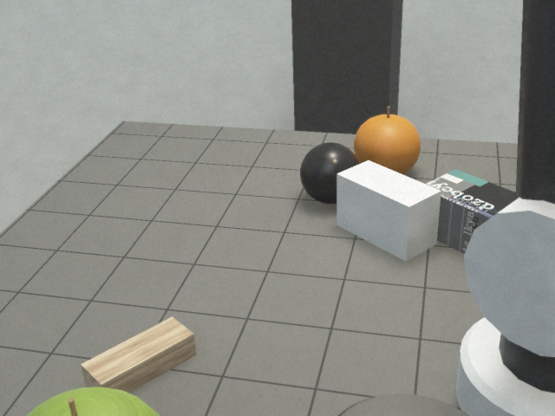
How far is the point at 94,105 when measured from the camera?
2.852 meters

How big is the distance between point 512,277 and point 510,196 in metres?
0.215

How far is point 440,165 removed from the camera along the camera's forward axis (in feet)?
2.252

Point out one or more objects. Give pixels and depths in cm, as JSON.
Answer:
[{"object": "ball", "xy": [325, 170], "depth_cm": 59.5}]

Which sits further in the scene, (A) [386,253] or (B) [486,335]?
(A) [386,253]

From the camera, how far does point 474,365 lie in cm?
39.0

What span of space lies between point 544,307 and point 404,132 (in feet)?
1.054

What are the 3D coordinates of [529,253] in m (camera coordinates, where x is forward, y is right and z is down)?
(0.330, 0.116, 0.021)

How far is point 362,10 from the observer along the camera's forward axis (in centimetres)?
185.5

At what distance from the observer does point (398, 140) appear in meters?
0.632

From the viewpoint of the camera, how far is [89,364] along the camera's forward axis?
0.429 metres

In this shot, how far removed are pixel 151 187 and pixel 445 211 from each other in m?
0.273

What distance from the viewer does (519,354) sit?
374mm

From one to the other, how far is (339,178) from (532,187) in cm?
24.8

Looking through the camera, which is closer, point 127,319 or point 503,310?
point 503,310

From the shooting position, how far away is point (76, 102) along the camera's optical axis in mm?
2885

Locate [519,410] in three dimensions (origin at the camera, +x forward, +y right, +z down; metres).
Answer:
(0.362, 0.122, 0.102)

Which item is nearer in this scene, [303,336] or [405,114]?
[303,336]
